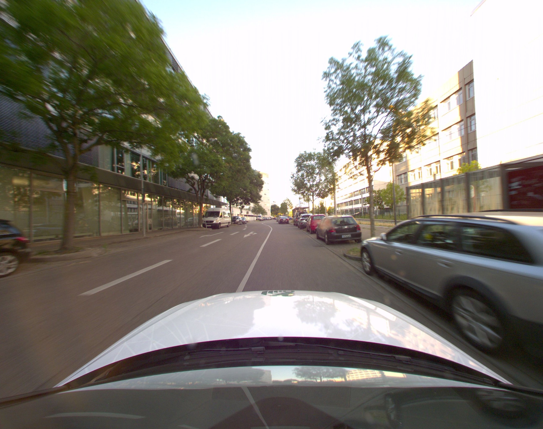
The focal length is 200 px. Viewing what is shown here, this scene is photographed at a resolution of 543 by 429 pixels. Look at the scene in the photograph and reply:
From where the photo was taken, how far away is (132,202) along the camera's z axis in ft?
62.2

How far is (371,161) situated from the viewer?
26.4 ft

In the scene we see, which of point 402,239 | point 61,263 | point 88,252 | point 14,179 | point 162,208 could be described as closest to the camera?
point 402,239

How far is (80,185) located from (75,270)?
989 cm

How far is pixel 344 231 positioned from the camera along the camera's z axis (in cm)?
960

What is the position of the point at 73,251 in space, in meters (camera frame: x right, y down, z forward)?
(-7.64, 1.42, 7.69)

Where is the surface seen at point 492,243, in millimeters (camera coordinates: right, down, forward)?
(2575, 358, 2412)

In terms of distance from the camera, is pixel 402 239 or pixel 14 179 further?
pixel 14 179

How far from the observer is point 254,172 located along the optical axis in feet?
111

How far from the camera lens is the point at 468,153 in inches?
1131

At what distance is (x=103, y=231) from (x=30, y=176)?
17.5 ft

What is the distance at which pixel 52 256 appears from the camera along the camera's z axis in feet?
23.3

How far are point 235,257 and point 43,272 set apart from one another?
5303mm

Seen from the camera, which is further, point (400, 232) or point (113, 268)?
point (113, 268)

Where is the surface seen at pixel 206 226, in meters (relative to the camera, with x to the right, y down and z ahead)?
(-7.84, 1.47, 22.99)

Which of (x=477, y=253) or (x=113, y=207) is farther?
(x=113, y=207)

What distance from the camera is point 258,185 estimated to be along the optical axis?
3486 cm

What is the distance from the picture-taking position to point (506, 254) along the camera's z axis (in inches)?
81.1

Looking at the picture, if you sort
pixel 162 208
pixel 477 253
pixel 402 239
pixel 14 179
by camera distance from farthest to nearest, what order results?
1. pixel 162 208
2. pixel 14 179
3. pixel 402 239
4. pixel 477 253

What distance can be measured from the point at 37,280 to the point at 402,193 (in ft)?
137

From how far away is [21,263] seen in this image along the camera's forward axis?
18.0 ft

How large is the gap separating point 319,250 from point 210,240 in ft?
22.3

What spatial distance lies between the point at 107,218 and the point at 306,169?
51.5 ft
